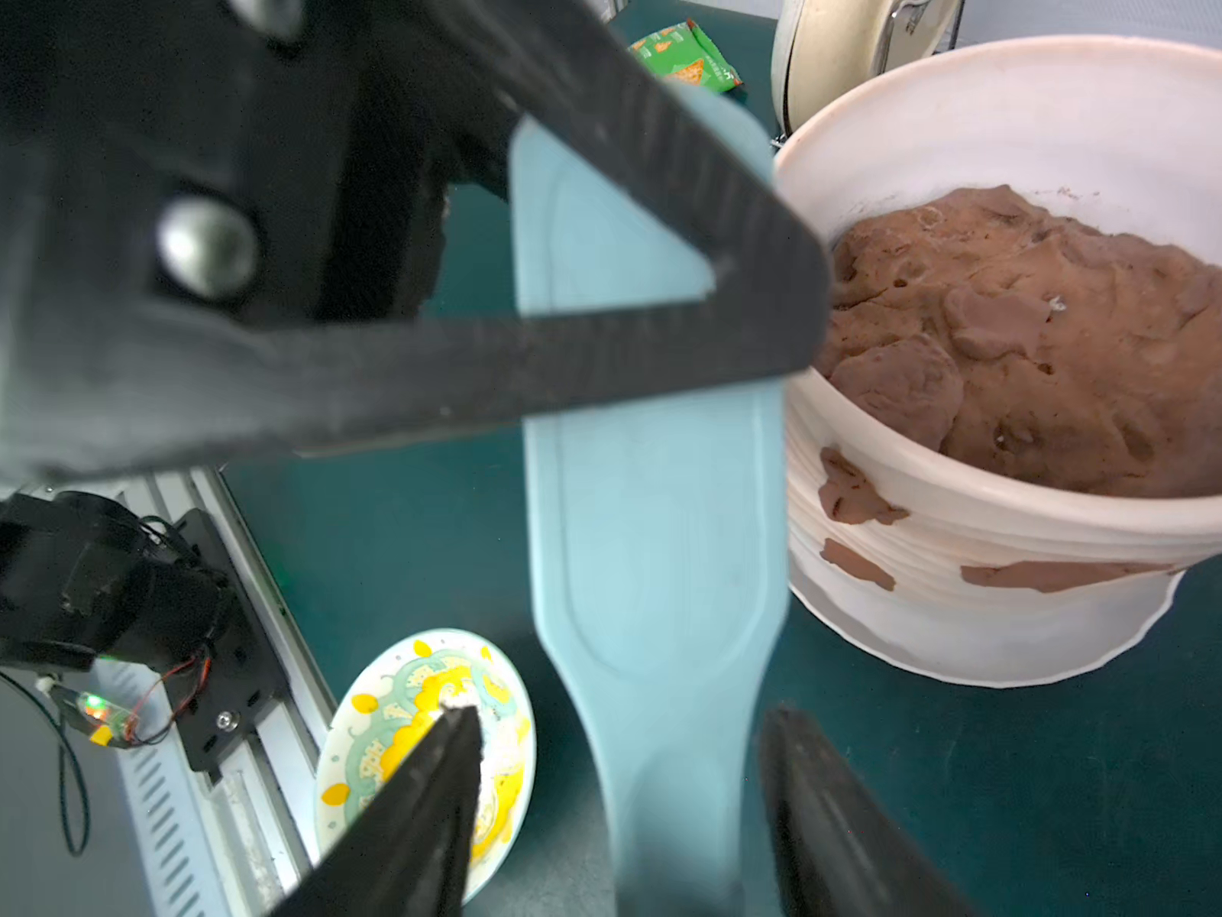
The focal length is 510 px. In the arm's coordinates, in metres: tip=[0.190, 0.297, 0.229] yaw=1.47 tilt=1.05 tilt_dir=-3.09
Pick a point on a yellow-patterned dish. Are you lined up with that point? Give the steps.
Yellow-patterned dish: pixel (439, 670)
Spot straight below the gripper: (705, 782)
Error right in the image ~ -0.146 m
Error up in the image ~ 0.051 m
Image right, in the arm's axes = (cos(yaw), sin(yaw)) = (cos(1.47), sin(1.47)) = (0.101, 0.995)
Image up, in the arm's axes = (-sin(yaw), cos(yaw)) = (-0.995, 0.101)
Move = error right * image right + error up * image up = -0.146 * (0.101, 0.995) + 0.051 * (-0.995, 0.101) = (-0.065, -0.140) m
Goal = tip + move = (0.190, 0.297) + (-0.065, -0.140) = (0.125, 0.157) m
Length of the move = sqrt((-0.065)**2 + (-0.140)**2) = 0.154 m
Lined up (within 0.02 m)? 0.154 >= 0.02, so no
